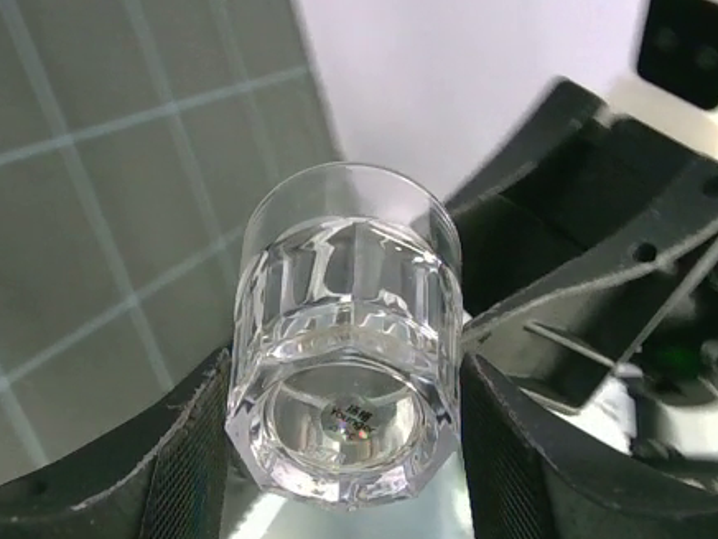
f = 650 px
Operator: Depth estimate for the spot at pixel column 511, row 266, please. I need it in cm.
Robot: I'd estimate 26 cm.
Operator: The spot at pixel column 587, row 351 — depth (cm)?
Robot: Close to 22 cm.
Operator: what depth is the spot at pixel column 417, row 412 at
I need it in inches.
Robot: Around 5 in.
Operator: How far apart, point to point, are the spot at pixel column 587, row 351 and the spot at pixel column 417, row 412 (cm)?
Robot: Estimated: 12 cm.
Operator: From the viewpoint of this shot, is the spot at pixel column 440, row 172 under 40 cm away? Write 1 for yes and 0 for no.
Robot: 0
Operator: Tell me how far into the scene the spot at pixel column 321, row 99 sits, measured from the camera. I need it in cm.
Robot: Around 69 cm.
